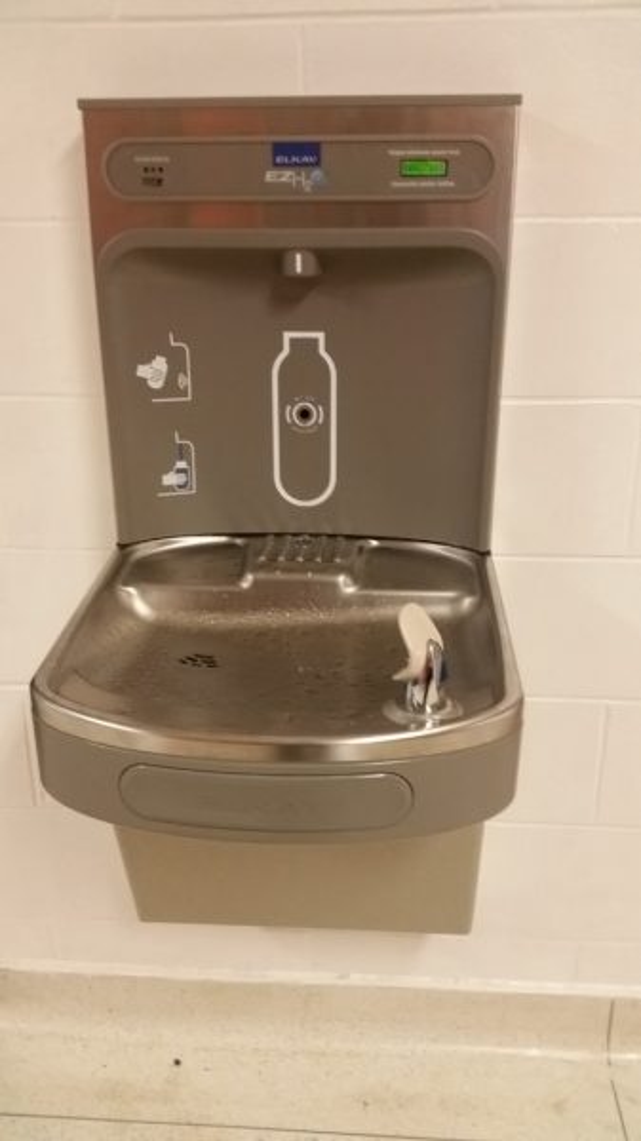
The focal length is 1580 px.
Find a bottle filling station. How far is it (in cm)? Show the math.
Location: (295, 512)
Opposite edges: (290, 923), (307, 101)
Size in the image = sqrt((307 - 290)**2 + (923 - 101)**2) = 822 px
True size ~ 88.4 cm
Depth = focal length * true size / size in the image = 1580 * 88.4 / 822 = 169.9 cm
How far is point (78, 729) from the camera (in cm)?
151.1
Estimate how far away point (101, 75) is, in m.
1.721
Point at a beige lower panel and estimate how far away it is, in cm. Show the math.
Location: (307, 881)
Opposite edges: (128, 873), (474, 885)
Size in the image = sqrt((474 - 128)**2 + (885 - 873)**2) = 346 px
True size ~ 39.3 cm
Depth = focal length * true size / size in the image = 1580 * 39.3 / 346 = 179.5 cm
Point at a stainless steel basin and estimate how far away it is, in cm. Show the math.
Location: (276, 691)
Opposite edges: (33, 695), (516, 687)
Size in the image = sqrt((516 - 33)**2 + (695 - 687)**2) = 483 px
True size ~ 48.9 cm
Depth = focal length * true size / size in the image = 1580 * 48.9 / 483 = 160.0 cm
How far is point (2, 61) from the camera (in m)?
1.725
